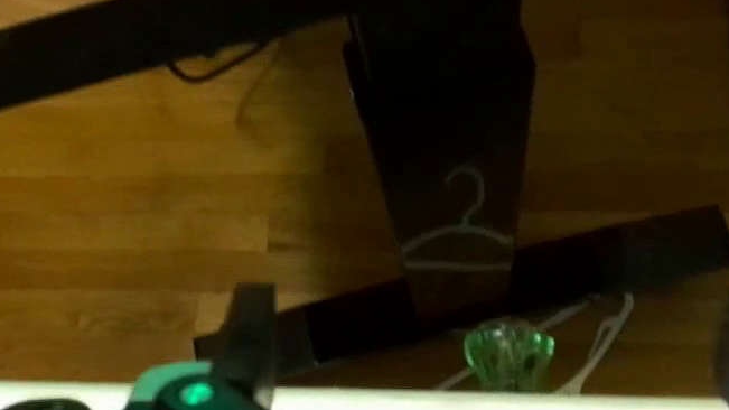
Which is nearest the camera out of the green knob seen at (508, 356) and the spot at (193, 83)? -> the green knob seen at (508, 356)
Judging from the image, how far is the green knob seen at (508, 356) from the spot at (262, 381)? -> approx. 16 cm
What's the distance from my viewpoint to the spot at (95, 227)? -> approx. 117 cm
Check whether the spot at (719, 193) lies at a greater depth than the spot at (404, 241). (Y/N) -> Y
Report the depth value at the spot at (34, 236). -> approx. 118 cm
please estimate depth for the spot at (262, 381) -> approx. 13 cm
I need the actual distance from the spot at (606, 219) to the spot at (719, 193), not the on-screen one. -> approx. 14 cm
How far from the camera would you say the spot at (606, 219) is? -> approx. 106 cm
